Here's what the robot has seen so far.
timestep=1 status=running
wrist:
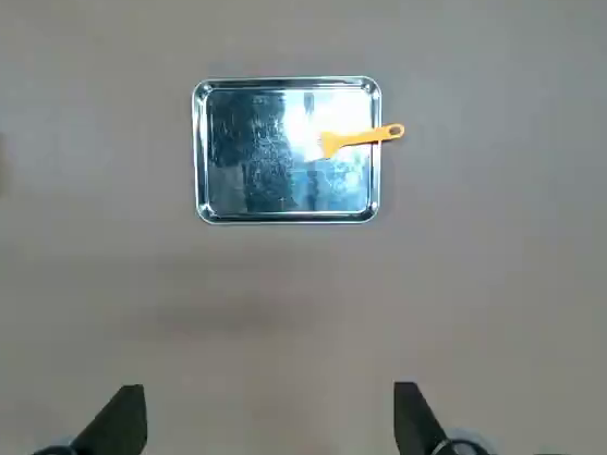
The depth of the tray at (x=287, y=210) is 62.9 cm.
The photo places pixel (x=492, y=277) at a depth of 63.4 cm.
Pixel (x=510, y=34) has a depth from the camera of 59.3 cm.
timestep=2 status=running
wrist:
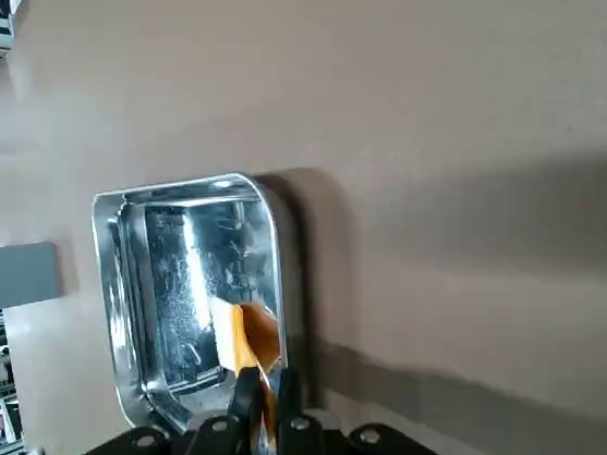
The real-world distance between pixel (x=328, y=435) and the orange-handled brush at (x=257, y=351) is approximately 11.8 cm.
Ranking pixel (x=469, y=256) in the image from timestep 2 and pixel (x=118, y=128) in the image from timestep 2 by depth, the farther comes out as pixel (x=118, y=128) in the image from timestep 2.
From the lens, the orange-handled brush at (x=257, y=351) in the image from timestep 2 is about 22.3 cm away.
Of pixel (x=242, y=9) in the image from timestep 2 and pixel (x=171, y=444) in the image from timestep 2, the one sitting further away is pixel (x=242, y=9) in the image from timestep 2.
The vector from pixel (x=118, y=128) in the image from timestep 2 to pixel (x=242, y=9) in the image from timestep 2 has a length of 20.4 cm.
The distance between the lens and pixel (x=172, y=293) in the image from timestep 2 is 31.5 cm.
